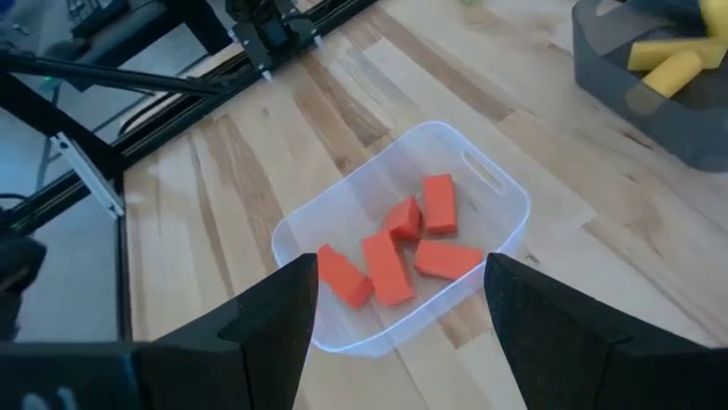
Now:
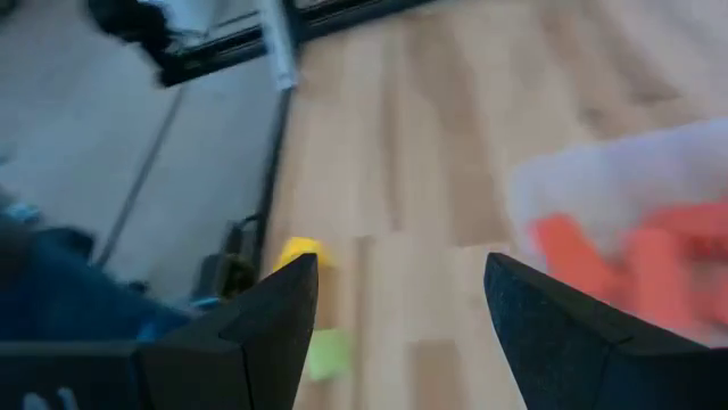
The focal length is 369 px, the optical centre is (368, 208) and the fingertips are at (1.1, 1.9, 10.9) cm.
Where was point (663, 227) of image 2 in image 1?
[380, 232]
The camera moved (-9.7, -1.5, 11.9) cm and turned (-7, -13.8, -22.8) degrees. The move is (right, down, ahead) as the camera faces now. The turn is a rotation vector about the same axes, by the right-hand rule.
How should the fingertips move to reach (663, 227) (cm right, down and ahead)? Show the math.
Same point in image 1: (380, 232)
Lens distortion: small
Corrected for the turn = (380, 232) rotated by (7, 13.8, 22.8) degrees = (467, 209)
Disparity in x = 467 - 663 = -196 px
Pixels from centre = 467 - 368 = 99 px
Depth = (focal length * move right - pixels from centre * move ahead) / disparity = (369 * (-9.7) - 99 * 11.9) / (-196) = (-3579.3 - 1178.1) / (-196) = -4757.4 / (-196) = 24.3 cm
Right of the camera: about 19.7 cm
Down from the camera: about 1.3 cm
Offset = (right, down, depth) - fingertips = (19.7, 1.3, 24.3) - (1.1, 1.9, 10.9) = (18.6, -0.6, 13.4) cm
Is that point where the fingertips would close? no
